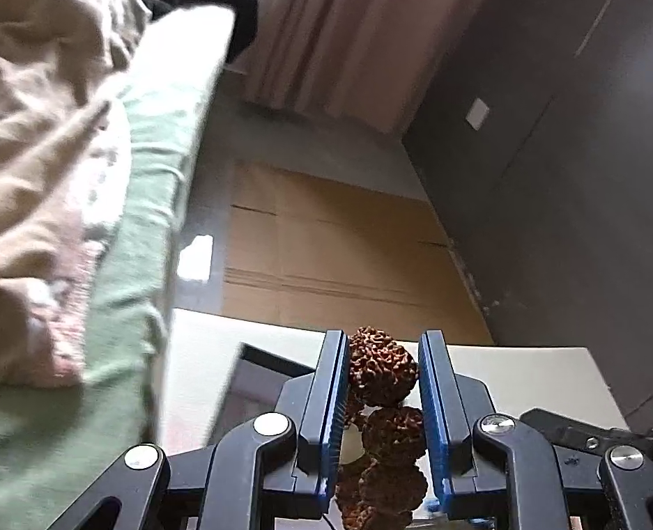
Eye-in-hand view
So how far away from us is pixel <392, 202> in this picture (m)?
About 1.370 m
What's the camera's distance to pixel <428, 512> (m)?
About 0.249 m
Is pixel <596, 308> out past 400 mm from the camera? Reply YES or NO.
YES
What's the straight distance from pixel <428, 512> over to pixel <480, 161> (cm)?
About 114.5 cm
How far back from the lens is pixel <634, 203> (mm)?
About 687 mm
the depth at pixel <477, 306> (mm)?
About 1129 mm
